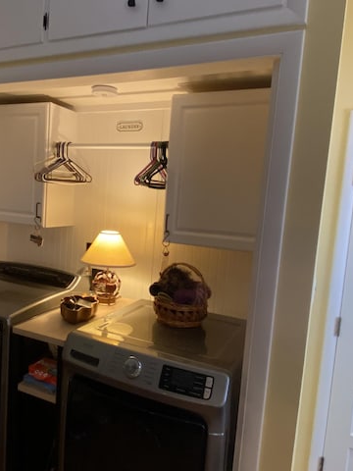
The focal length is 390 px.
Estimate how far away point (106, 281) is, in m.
1.95
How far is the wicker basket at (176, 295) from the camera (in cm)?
166.7
